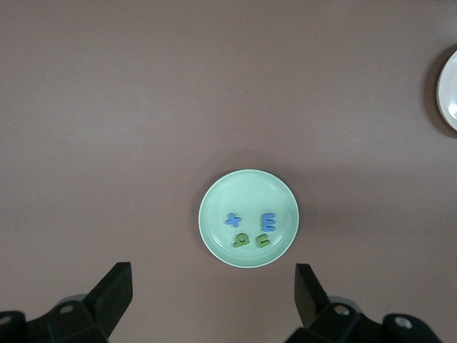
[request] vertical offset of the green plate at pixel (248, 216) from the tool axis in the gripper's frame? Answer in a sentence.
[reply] For the arm to point straight at the green plate at pixel (248, 216), its up/down shift in the gripper's frame is 5.9 centimetres down.
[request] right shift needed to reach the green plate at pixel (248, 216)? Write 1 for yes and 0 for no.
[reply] 1
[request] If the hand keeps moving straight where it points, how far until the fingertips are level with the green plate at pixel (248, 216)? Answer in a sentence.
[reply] The gripper's remaining advance to be level with the green plate at pixel (248, 216) is 40.2 centimetres.
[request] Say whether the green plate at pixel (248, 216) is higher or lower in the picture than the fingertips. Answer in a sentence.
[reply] The green plate at pixel (248, 216) is higher in the picture.
